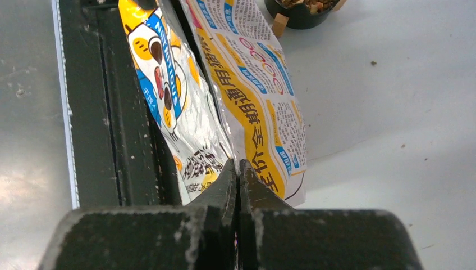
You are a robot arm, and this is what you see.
The side-to-side move that centers the gripper on the small black bowl at (x=303, y=19) is 106 millimeters right.
From the viewpoint of this photo, the small black bowl at (x=303, y=19) is 400 millimeters away.
